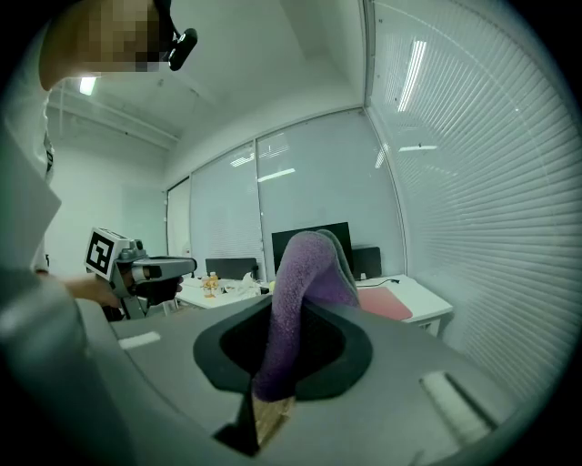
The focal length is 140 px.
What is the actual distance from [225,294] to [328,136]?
68.76 inches

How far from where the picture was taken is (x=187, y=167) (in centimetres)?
198.4

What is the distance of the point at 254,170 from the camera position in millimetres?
1486

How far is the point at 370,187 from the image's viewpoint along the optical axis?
3.504 feet

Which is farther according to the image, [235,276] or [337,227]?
[235,276]

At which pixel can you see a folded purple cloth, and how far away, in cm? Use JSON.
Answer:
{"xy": [295, 299], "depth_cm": 9.0}

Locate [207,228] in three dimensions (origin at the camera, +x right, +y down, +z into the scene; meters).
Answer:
(-1.124, -0.020, 1.741)

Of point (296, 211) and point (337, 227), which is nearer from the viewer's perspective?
point (337, 227)

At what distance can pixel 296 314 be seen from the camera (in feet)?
0.286

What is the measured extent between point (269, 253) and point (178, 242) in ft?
6.190

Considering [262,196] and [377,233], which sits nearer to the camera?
[377,233]

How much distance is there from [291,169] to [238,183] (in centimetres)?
67.2

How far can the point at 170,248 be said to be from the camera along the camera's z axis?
2204mm

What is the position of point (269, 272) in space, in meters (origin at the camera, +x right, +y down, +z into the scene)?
(-0.207, 0.439, 1.394)

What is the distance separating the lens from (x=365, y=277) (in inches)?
41.08

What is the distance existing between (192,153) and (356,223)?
2766mm

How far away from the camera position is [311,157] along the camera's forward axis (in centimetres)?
125.6

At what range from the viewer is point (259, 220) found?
1.436 metres
